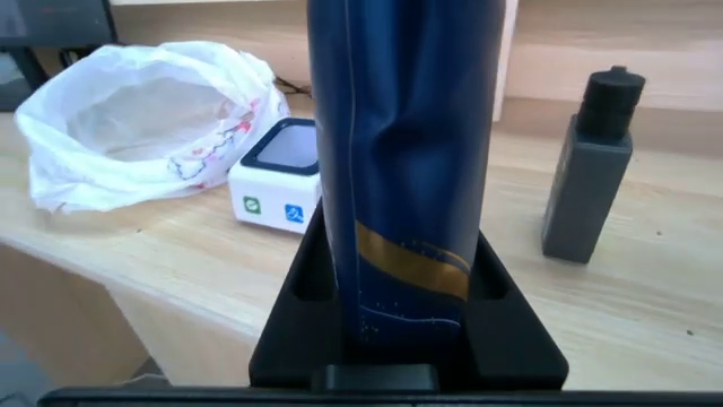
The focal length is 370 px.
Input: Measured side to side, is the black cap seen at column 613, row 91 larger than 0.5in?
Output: Yep
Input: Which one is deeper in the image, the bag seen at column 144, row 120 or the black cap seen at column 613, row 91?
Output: The bag
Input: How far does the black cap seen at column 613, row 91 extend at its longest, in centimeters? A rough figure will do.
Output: Around 5cm
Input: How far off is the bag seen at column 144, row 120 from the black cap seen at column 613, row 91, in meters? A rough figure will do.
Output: Around 0.60m
